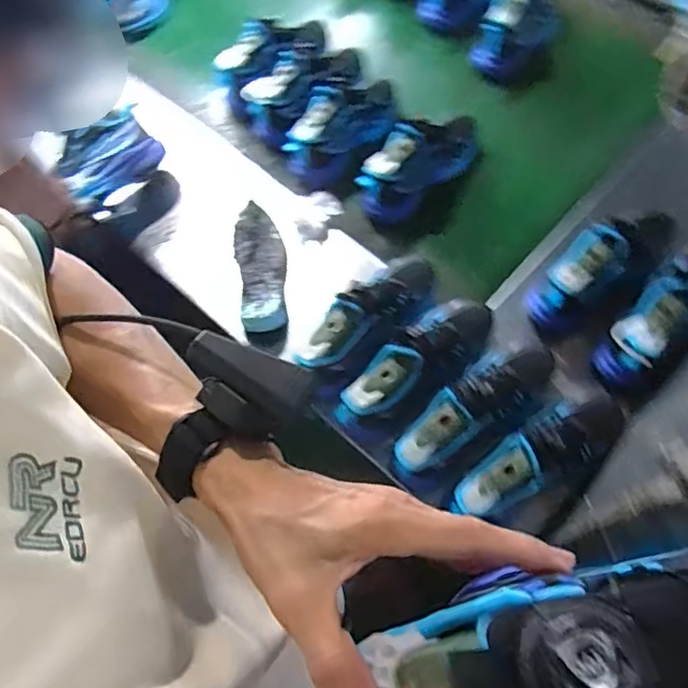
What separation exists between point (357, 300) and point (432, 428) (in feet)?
0.600

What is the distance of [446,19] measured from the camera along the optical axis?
114.4 cm

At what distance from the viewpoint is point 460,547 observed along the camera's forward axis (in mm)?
272

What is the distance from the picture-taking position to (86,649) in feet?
0.703

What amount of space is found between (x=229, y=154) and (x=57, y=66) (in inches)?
16.99

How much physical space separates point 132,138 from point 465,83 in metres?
0.657

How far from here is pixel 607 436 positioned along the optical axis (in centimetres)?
72.7

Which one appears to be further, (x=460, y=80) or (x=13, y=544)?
(x=460, y=80)

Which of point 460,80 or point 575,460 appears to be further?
point 460,80

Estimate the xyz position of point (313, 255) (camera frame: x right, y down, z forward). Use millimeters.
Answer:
(-46, -133, 888)

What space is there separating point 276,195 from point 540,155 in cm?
46.5

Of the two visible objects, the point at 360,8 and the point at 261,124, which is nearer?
the point at 261,124

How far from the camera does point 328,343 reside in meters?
0.723

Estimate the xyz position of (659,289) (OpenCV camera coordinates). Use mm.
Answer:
(391, -68, 730)

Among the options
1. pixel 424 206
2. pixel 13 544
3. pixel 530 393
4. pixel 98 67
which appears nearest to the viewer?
pixel 13 544

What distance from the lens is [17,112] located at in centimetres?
114.8

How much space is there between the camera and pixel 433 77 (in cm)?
119.6

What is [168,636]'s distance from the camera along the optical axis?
27.6 cm

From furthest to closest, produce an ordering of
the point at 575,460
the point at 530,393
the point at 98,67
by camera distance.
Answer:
the point at 98,67 → the point at 530,393 → the point at 575,460

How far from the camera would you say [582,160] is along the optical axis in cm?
100.5

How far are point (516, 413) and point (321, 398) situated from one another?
24.2cm

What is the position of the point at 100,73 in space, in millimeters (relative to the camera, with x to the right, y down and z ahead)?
(-484, -538, 1171)

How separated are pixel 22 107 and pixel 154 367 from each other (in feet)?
3.577
